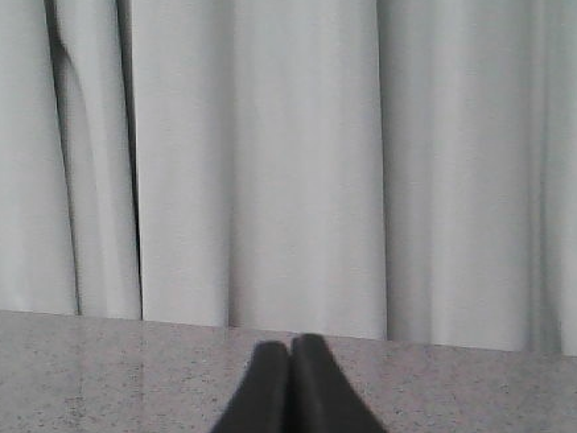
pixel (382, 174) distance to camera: 0.650 meters
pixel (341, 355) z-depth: 0.614 meters
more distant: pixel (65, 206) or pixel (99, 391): pixel (65, 206)
